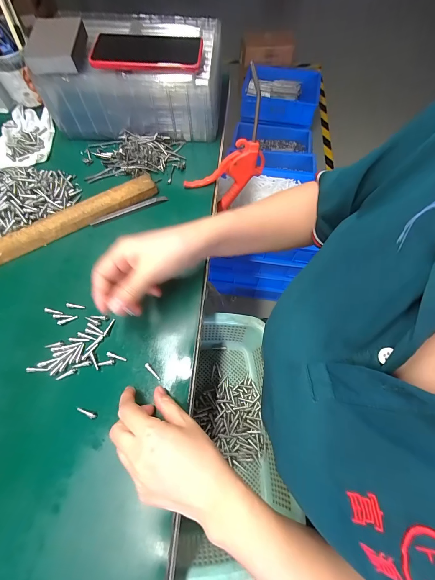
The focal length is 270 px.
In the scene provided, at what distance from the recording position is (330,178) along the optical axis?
332 mm

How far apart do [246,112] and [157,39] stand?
121.8 cm

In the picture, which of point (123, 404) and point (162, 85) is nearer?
point (123, 404)

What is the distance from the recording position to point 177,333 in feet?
1.13

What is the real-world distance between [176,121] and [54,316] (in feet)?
1.17

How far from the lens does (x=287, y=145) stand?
1.39m

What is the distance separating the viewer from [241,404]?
42.8 cm

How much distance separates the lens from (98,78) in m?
0.40

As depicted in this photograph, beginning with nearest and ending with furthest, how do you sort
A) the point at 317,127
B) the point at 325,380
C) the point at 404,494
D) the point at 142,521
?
1. the point at 404,494
2. the point at 325,380
3. the point at 142,521
4. the point at 317,127

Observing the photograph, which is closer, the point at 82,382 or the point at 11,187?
the point at 82,382

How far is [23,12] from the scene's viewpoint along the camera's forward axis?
133.6 cm

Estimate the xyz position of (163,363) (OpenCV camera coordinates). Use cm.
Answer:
(-6.6, 8.9, 33.1)

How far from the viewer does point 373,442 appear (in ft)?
0.54

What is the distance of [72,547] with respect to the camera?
25.9cm

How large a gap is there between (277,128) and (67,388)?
1.56 meters

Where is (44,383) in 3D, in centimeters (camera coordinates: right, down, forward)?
(-20.5, 11.0, 32.2)

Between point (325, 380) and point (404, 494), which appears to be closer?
point (404, 494)

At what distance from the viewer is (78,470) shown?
28.7cm

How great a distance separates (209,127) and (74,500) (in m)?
0.53

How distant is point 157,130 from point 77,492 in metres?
0.52

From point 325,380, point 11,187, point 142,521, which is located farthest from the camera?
point 11,187

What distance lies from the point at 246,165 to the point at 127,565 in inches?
19.22

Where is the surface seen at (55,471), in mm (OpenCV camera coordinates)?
(-170, 191, 287)
